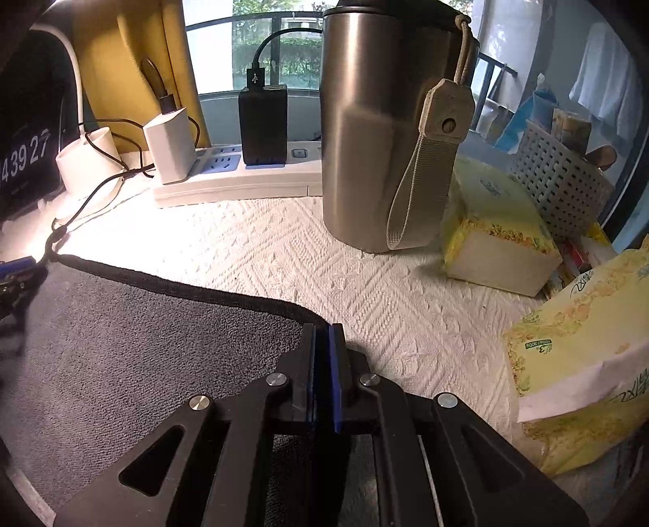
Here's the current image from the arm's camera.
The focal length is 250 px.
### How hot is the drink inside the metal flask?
I can't tell that from the picture.

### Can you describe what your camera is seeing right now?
I see my black gripper over a grey cloth with dark edging, with a metal flask, a white power strip with plugged-in chargers, yellow patterned packages and a white perforated basket beyond it, near a window.

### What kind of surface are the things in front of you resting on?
They're on a surface covered with a white, textured cloth.

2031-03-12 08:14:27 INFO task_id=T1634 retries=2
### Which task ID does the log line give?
T1634

### what is distance of the steel flask @ (385, 122) to the camera
Use centimeters. Roughly is fine.
10

